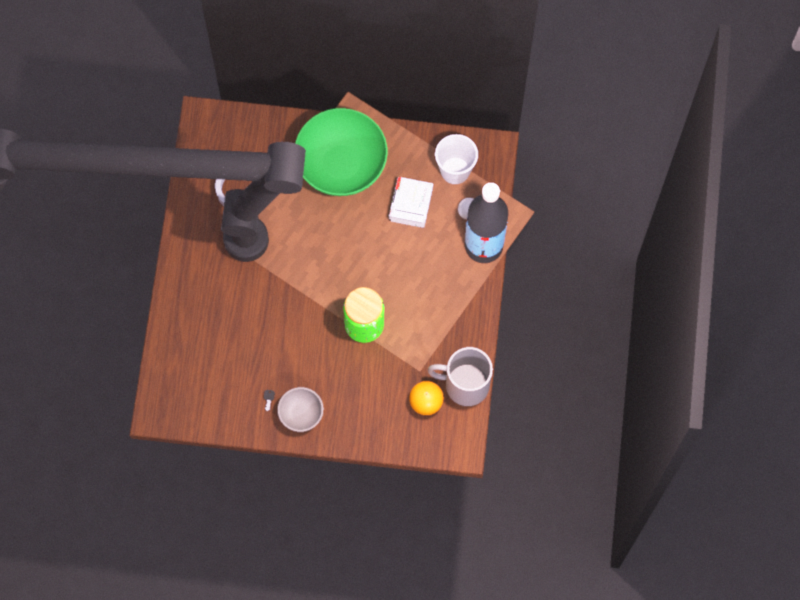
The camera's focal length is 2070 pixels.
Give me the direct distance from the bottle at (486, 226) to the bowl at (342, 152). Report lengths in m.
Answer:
0.40 meters.
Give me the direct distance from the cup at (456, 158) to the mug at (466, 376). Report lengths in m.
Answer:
0.45 meters.
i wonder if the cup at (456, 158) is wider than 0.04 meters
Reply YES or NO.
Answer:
YES.
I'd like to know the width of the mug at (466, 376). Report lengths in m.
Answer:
0.10 meters.
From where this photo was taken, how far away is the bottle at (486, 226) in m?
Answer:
3.83 meters.
